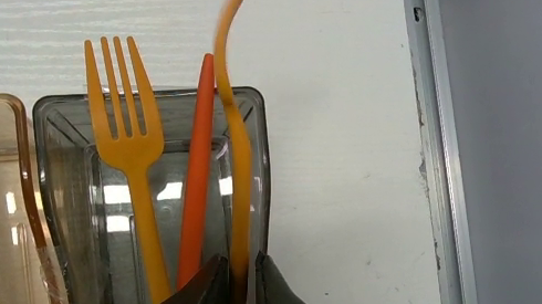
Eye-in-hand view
Tell me the gap between the fingertips and the orange utensil at (200, 144).
(A) 0.5 in
(B) 1.8 in
(C) 3.6 in
(D) 0.9 in
Answer: (B) 1.8 in
How far apart are the jaw tips and the yellow-orange utensil at (132, 153)?
(A) 3.3 in
(B) 2.1 in
(C) 5.2 in
Answer: (B) 2.1 in
